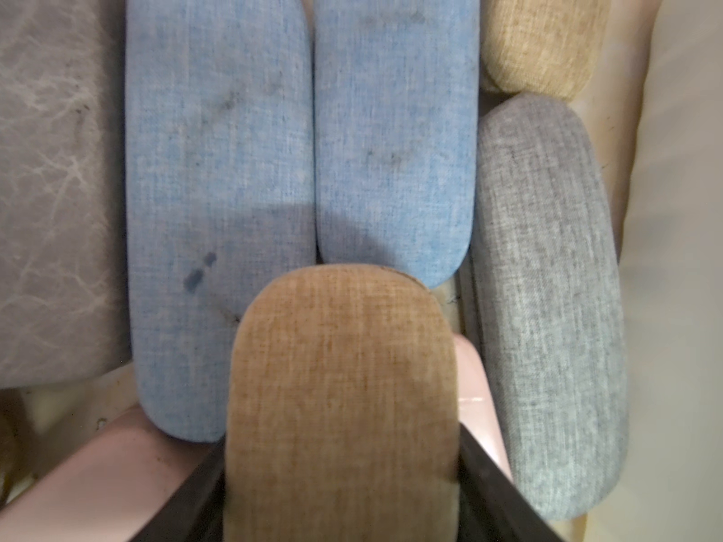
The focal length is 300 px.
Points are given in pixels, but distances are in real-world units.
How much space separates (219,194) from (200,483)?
0.072 m

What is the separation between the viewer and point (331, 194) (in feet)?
0.350

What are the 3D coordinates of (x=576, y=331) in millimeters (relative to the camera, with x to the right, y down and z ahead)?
(80, 21, 121)

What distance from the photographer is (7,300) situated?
7.9 cm

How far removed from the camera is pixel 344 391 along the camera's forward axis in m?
0.068

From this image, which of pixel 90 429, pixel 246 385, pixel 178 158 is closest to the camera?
pixel 246 385

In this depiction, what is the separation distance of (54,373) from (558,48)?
200 mm

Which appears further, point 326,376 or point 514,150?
point 514,150

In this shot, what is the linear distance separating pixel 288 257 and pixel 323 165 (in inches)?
1.31

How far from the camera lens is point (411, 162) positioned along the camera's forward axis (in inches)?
4.12

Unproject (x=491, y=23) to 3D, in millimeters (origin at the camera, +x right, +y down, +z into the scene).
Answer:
(48, -86, 116)

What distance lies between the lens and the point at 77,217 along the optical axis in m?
0.082

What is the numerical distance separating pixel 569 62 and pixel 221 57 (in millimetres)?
128

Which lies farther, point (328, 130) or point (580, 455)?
point (580, 455)

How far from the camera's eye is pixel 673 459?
0.127 metres

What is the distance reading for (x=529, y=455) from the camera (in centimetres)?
12.5

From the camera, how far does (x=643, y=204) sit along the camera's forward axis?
157 mm

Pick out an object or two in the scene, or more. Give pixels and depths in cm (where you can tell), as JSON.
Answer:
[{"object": "tan glasses case", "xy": [342, 375]}, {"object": "grey fabric case", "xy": [552, 304], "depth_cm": 11.9}]
